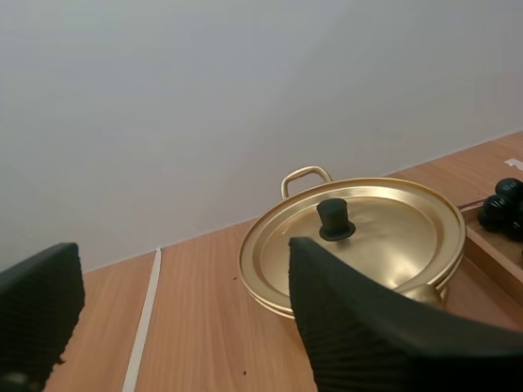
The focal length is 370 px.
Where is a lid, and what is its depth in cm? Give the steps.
Position in the image: (391, 234)
Edges: (246, 234), (458, 265)
Size in pixels = √((458 - 246)² + (265 - 234)²) = 214 px
Physical size ≈ 16.3 cm
Depth = focal length · physical size / size in pixels = 370 · 16.3 / 214 = 28.2 cm
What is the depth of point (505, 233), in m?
0.31
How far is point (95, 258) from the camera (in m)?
0.52
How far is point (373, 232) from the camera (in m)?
0.27
